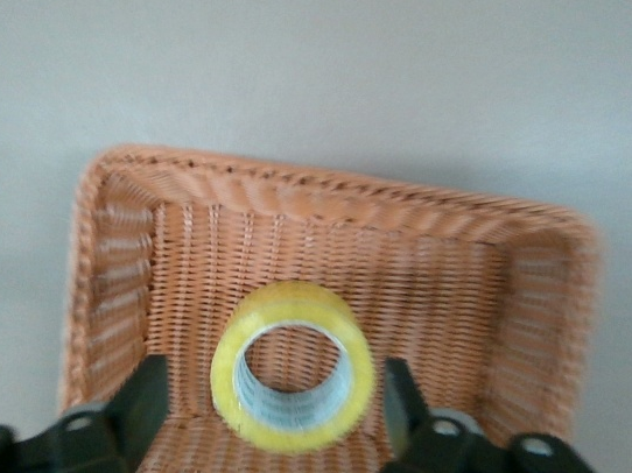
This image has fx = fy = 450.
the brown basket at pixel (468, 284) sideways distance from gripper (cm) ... right by 14.0
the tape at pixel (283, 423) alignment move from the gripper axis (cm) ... left by 0.5 and down by 9.8
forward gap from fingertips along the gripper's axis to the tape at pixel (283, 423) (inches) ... 5.9
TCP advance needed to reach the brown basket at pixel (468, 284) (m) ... 0.195
